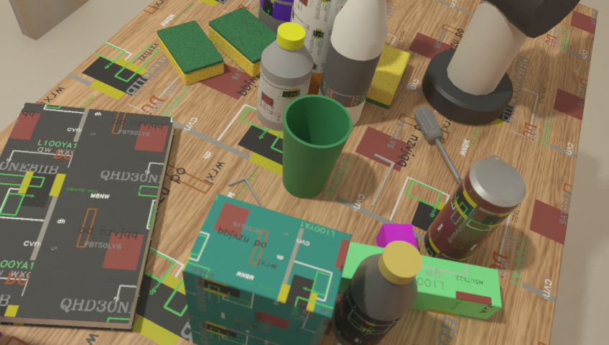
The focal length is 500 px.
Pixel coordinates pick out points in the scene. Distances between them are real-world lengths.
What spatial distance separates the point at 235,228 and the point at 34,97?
1475 mm

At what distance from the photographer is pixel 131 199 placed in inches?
20.03

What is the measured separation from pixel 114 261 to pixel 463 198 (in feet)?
1.091

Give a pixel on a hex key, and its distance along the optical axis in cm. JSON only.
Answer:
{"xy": [250, 187], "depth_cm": 56.1}

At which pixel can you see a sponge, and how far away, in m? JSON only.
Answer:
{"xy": [190, 52], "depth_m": 0.642}

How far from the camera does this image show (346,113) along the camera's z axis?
0.505m

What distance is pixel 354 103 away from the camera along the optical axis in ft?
1.973

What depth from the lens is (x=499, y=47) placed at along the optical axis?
59.2cm

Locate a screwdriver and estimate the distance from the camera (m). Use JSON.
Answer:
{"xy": [434, 135], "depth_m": 0.625}

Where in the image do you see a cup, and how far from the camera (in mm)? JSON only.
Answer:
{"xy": [315, 129], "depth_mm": 547}

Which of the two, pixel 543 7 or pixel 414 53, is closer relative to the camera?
pixel 543 7

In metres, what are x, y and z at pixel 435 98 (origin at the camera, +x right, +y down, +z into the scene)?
(0.176, -0.100, 0.665)

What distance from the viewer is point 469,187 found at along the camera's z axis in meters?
0.449

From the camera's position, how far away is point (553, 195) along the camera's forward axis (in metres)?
0.619

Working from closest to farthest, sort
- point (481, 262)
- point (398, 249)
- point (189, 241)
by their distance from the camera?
1. point (398, 249)
2. point (189, 241)
3. point (481, 262)

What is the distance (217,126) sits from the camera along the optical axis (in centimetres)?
61.0

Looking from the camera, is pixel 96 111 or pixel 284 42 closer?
pixel 284 42

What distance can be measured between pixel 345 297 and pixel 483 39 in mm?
361

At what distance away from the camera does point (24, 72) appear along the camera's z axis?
161.0 centimetres

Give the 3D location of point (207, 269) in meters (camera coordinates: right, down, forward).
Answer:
(-0.065, 0.065, 0.329)

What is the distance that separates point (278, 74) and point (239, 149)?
0.349 feet
